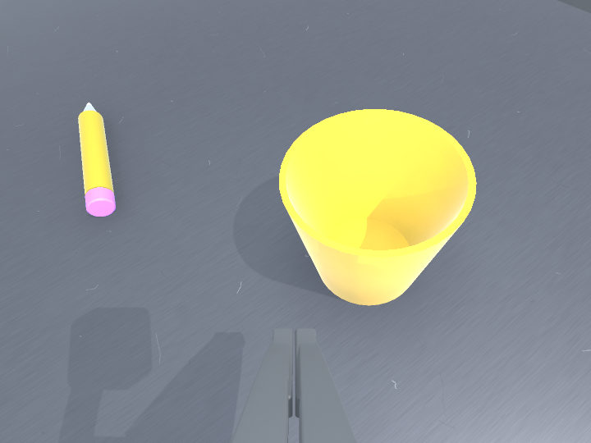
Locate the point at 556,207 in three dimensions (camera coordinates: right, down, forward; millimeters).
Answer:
(159, -8, 243)

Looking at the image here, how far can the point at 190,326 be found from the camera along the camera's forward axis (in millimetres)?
222

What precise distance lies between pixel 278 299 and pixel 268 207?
66 mm

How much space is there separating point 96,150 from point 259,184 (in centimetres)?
12.2

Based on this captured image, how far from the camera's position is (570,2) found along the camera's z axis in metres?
0.53

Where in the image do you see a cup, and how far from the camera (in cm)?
[375,199], 23.4 cm

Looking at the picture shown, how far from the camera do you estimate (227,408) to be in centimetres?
19.7

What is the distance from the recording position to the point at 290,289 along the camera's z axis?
0.23m

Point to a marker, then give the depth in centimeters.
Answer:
(95, 163), 27.9 centimeters

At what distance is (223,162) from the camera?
29.2 centimetres

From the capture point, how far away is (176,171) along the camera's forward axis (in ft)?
0.96

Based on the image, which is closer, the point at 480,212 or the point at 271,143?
the point at 480,212

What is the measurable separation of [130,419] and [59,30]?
41.6cm

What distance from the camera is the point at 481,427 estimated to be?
181 millimetres

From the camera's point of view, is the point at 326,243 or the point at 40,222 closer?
the point at 326,243

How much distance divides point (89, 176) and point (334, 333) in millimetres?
195

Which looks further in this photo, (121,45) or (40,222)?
(121,45)

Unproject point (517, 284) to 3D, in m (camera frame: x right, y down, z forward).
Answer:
(0.122, 0.034, 0.218)

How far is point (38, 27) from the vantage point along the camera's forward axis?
43.5 centimetres
